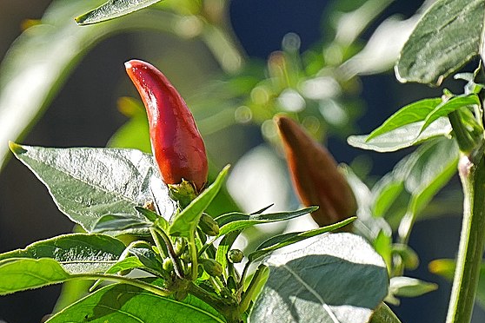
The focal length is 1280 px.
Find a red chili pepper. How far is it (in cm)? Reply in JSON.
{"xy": [170, 128], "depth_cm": 32.9}
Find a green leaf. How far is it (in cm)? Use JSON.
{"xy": [97, 180], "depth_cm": 33.5}
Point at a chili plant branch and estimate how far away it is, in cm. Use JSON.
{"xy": [229, 318], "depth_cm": 32.1}
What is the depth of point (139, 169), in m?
0.34
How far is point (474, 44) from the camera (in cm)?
32.4
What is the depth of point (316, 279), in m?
0.31
